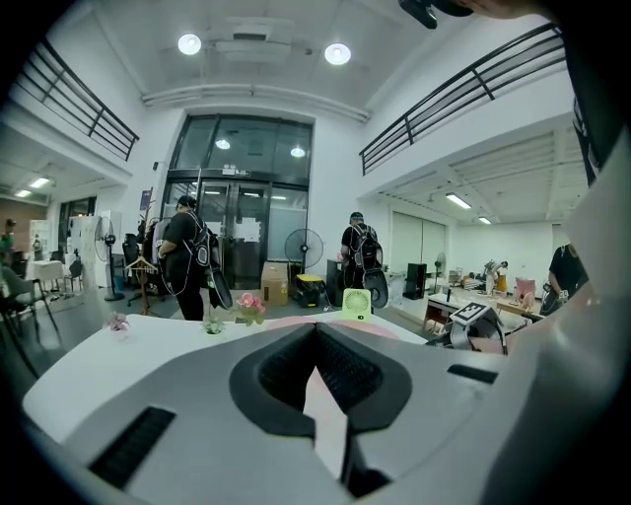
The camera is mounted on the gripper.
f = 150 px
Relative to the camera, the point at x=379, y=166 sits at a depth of 319.2 cm.
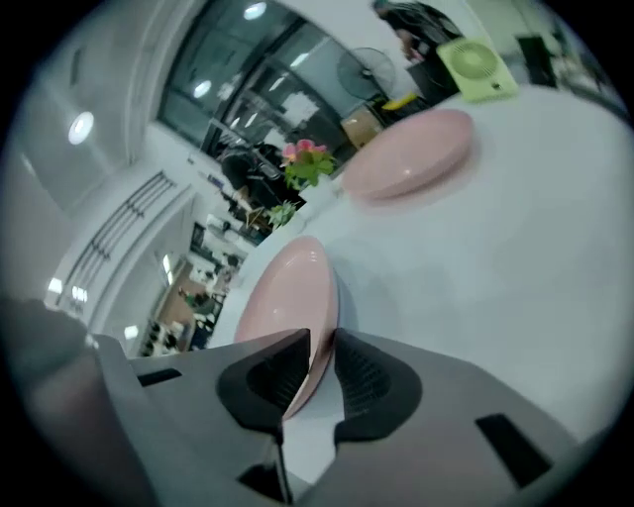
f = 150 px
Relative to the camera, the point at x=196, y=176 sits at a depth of 332.5 cm.
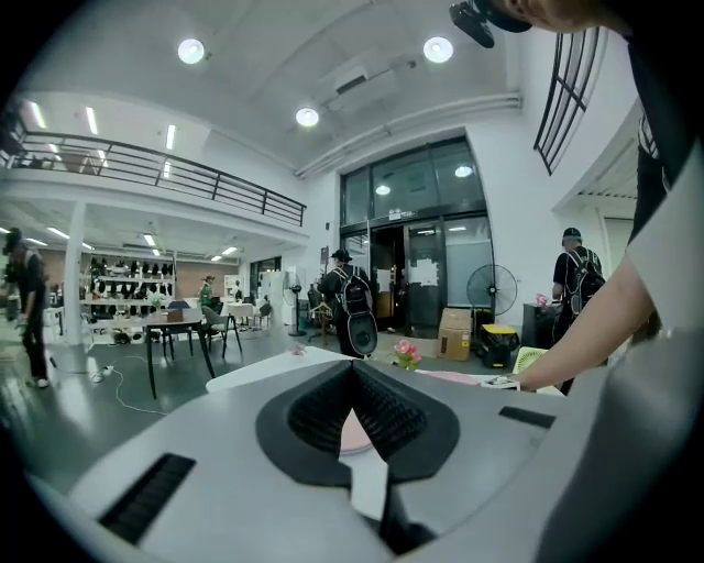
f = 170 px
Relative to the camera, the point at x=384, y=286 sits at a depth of 430.7 cm.
